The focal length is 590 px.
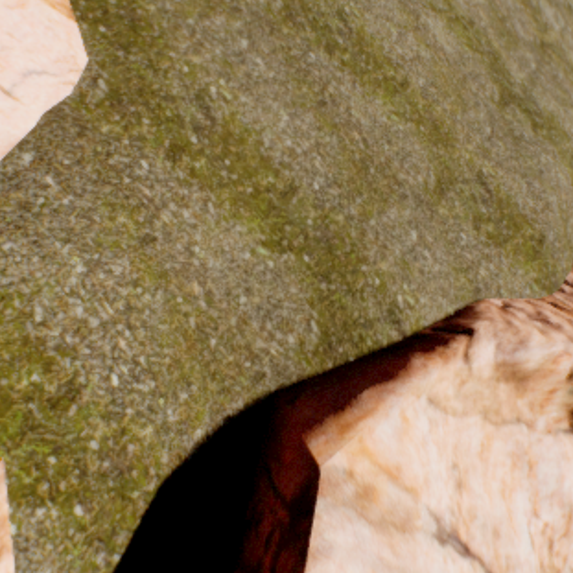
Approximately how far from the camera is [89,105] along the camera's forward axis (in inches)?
216

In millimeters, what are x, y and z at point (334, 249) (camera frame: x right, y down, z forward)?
(538, -416, 6363)

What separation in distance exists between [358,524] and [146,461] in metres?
1.64

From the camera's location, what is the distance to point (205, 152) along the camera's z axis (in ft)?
19.6

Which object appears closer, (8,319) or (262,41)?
(8,319)

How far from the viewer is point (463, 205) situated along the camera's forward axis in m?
7.84

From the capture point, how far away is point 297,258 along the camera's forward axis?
611 cm

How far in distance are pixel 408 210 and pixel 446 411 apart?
8.71 feet

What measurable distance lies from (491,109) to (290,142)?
4.44 metres

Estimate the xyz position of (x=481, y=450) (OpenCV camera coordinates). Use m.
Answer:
(1.95, 1.61, 5.79)

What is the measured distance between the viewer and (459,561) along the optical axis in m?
4.91

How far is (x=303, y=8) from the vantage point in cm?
770

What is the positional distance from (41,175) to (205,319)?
1782mm

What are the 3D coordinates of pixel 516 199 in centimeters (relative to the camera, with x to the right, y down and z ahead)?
(347, -131, 850)

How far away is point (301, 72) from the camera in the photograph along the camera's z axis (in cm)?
715

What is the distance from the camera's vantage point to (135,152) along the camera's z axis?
18.0 feet

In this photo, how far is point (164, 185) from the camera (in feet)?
18.2

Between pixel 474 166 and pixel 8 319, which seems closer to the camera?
pixel 8 319

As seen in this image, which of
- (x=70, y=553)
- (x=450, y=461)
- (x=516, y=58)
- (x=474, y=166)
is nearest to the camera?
(x=70, y=553)

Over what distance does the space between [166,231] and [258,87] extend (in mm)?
2348

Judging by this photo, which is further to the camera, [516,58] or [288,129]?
[516,58]

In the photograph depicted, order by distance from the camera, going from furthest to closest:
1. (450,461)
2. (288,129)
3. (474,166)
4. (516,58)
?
(516,58) → (474,166) → (288,129) → (450,461)

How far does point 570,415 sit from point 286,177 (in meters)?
4.27
